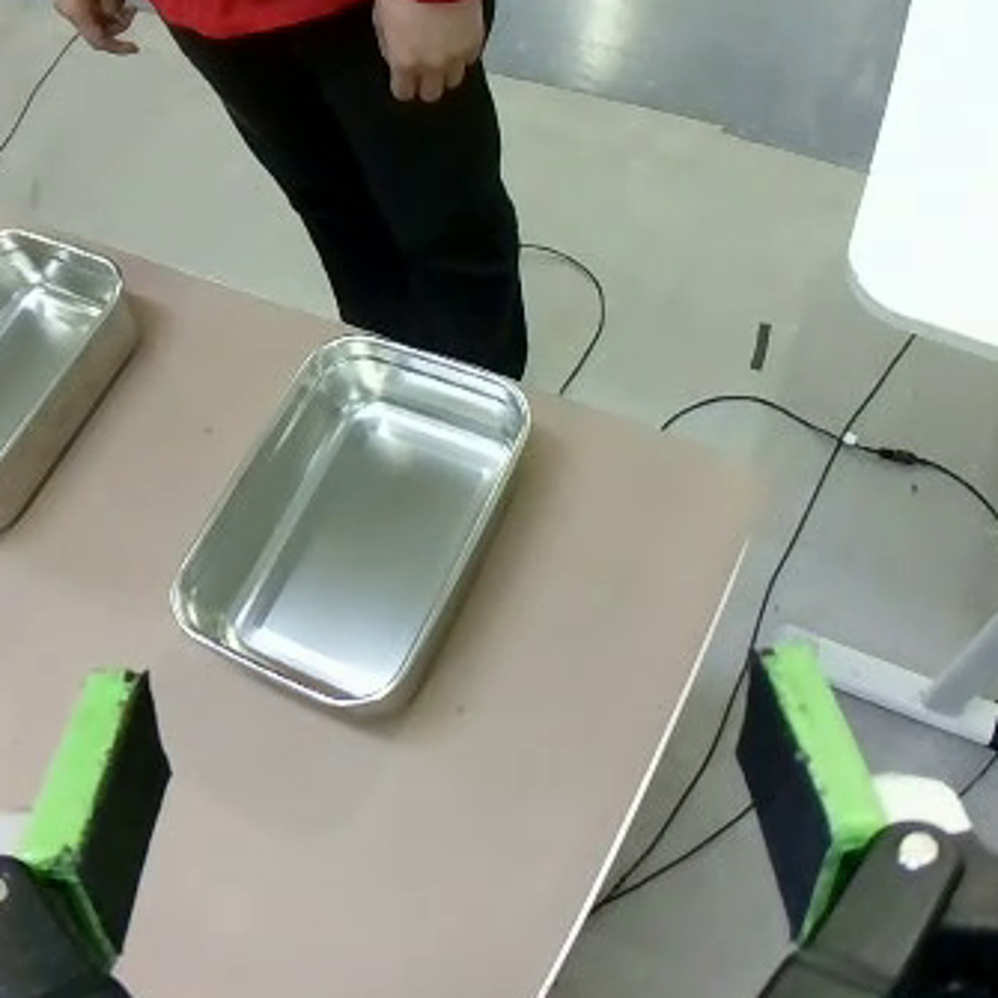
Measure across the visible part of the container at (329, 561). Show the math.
True size ≈ 18.3 cm
Opposite edges: (274, 678), (434, 358)
Size in pixels = √((434 - 274)² + (678 - 358)²) = 358 px
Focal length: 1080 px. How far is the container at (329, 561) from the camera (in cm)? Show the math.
Depth = focal length · true size / size in pixels = 1080 · 18.3 / 358 = 55.2 cm
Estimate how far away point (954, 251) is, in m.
0.611
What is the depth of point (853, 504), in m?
1.438
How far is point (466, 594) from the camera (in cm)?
53.8
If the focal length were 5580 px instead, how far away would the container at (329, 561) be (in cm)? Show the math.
Depth = focal length · true size / size in pixels = 5580 · 18.3 / 358 = 285.2 cm
